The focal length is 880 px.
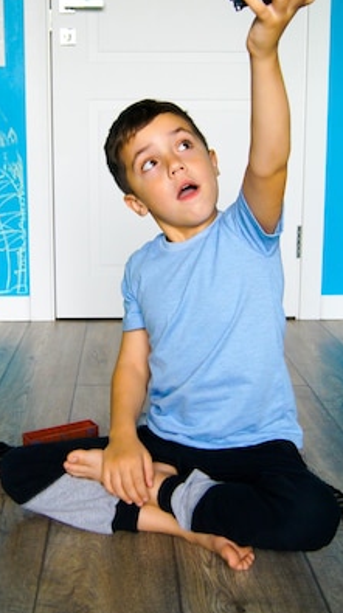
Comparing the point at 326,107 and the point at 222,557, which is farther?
the point at 326,107

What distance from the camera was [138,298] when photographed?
144cm

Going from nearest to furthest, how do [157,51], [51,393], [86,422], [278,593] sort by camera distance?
[278,593] → [86,422] → [51,393] → [157,51]

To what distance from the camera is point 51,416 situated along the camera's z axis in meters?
1.97

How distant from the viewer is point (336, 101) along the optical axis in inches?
116

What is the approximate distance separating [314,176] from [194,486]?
6.09 ft

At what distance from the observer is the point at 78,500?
139 cm

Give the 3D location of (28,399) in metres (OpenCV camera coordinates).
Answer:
(-0.34, 0.22, 2.11)

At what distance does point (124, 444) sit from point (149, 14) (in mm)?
1910

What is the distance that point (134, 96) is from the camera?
9.54ft

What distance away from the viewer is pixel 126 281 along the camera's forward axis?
4.87 ft

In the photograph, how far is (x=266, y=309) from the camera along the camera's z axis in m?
1.34

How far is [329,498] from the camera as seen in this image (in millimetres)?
1247

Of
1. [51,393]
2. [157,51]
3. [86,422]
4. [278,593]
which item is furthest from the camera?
[157,51]

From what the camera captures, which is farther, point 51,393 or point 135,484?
point 51,393

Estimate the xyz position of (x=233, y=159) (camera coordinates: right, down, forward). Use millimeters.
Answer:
(207, -494, 2958)

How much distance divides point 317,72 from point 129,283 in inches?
66.9

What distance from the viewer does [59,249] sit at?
2992 mm

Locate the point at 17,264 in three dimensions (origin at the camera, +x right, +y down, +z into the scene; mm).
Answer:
(-524, -143, 2992)

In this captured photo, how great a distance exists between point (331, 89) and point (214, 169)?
1.72 meters

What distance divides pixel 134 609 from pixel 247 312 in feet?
1.49

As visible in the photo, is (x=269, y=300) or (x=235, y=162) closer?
(x=269, y=300)

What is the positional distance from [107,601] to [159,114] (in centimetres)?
71
